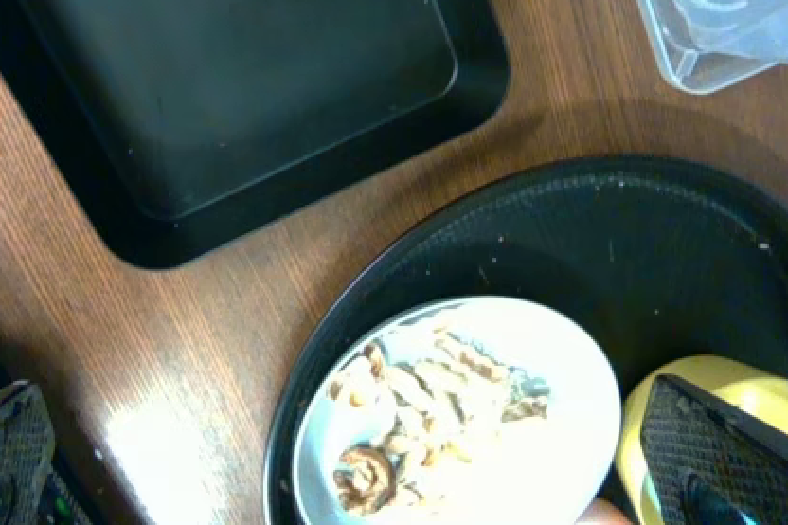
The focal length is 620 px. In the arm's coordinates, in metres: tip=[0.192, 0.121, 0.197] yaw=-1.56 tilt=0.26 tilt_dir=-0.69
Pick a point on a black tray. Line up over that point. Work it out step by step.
Black tray: pixel (226, 6)
Where the gripper would land: (275, 155)
Error right in the image ≈ -0.020 m
Error up in the image ≈ 0.069 m
Image right, in the arm's axes = (cos(yaw), sin(yaw)) = (cos(-1.56), sin(-1.56)) = (0.011, -1.000)
Image up, in the arm's axes = (-sin(yaw), cos(yaw)) = (1.000, 0.011)
Move = error right * image right + error up * image up = -0.020 * (0.011, -1.000) + 0.069 * (1.000, 0.011) = (0.069, 0.021) m
Target = tip + move = (0.192, 0.121) + (0.069, 0.021) = (0.261, 0.142) m
Distance to move = sqrt(0.069^2 + 0.021^2) = 0.072 m
Lined up to begin with (within 0.02 m)? 0.072 >= 0.02, so no
